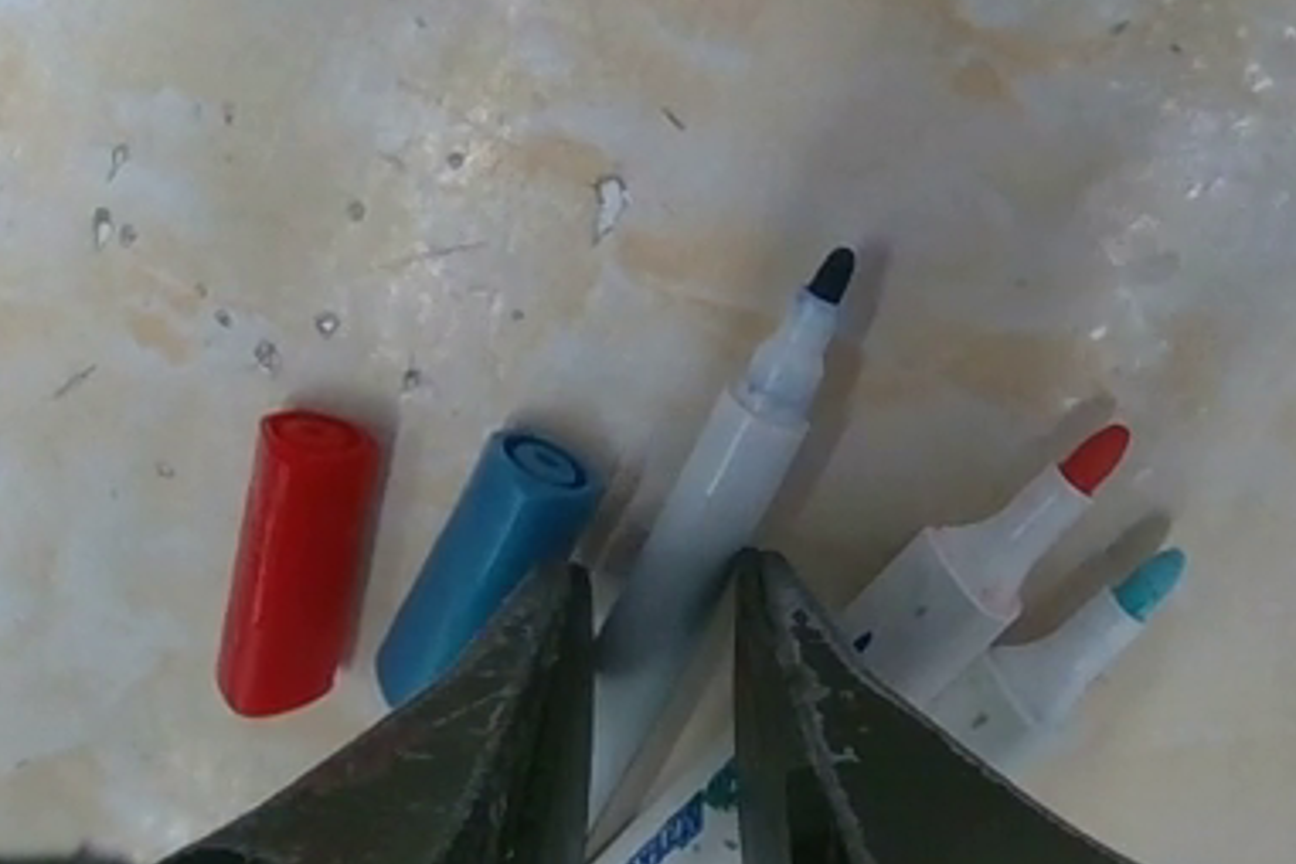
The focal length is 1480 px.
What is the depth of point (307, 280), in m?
0.15
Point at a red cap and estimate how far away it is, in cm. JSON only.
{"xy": [318, 460], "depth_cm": 14.6}
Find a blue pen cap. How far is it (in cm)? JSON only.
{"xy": [528, 501], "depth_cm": 14.3}
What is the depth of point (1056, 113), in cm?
13.4
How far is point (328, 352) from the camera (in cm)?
15.0
